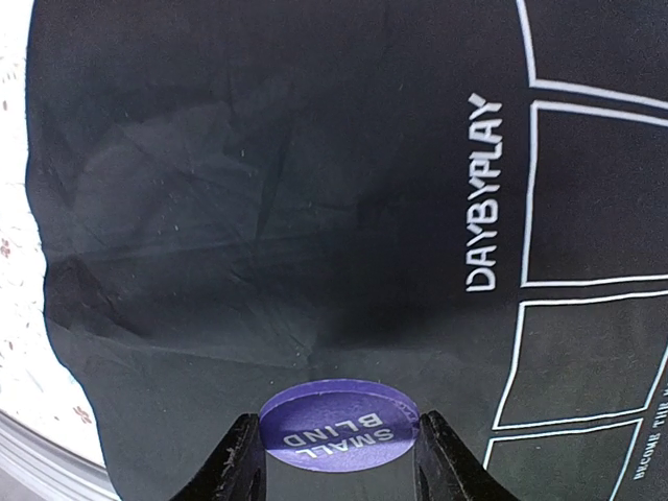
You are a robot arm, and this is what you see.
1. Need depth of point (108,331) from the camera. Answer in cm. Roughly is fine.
16 cm.
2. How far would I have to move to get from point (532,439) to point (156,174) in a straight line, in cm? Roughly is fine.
22 cm.
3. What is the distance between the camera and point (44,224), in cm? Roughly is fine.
15 cm.
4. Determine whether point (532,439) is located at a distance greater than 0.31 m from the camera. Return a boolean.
False
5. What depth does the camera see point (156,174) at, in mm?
136 mm.
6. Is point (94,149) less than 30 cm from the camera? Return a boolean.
True
